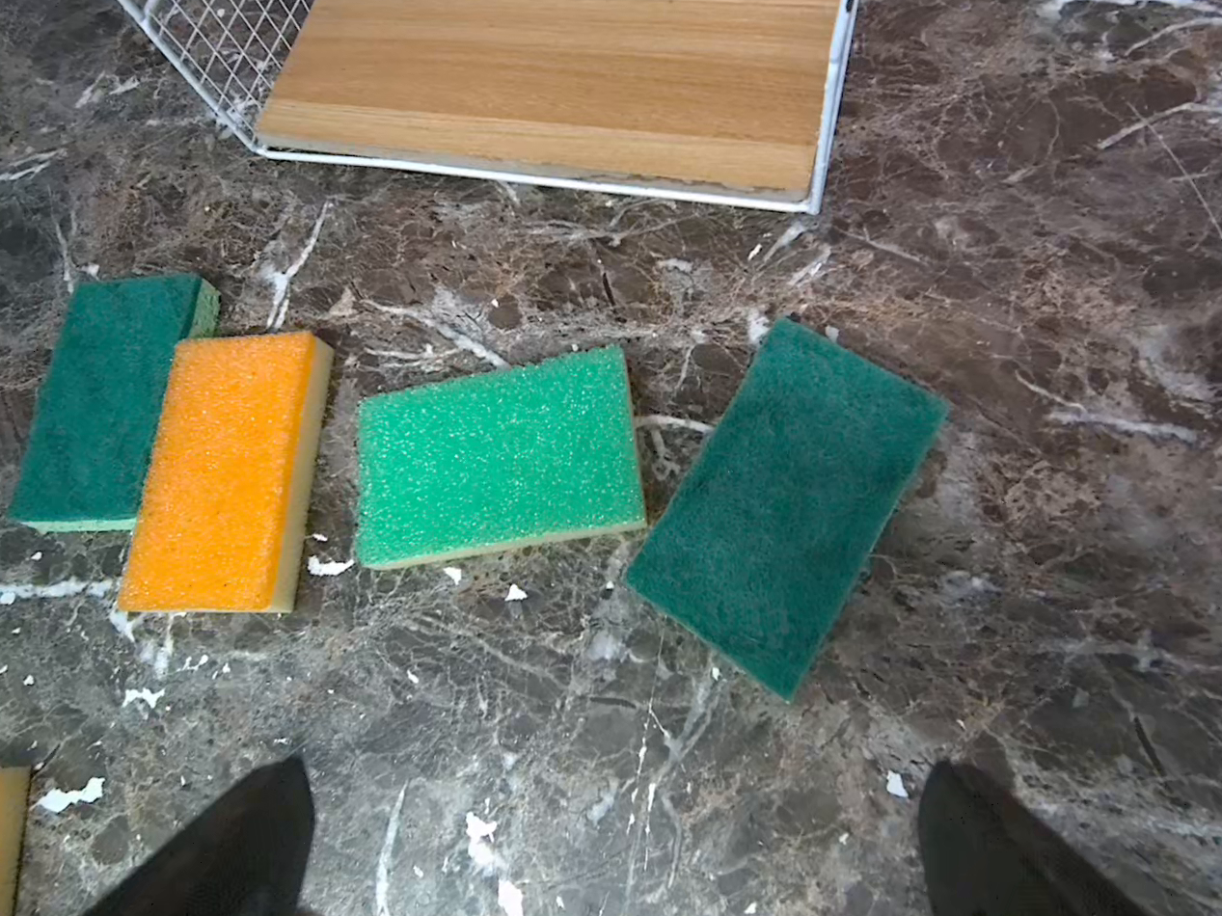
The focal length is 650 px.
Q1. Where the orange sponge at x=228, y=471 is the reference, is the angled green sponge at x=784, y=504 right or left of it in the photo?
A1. Right

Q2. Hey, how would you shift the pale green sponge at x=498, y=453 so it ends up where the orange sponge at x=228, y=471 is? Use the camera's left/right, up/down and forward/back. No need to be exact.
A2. Left 5 inches / down 0 inches / forward 1 inch

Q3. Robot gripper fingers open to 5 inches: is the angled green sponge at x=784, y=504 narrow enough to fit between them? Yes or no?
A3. Yes

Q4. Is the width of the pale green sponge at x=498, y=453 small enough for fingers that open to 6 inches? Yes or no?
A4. Yes

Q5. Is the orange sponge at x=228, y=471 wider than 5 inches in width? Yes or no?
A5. No

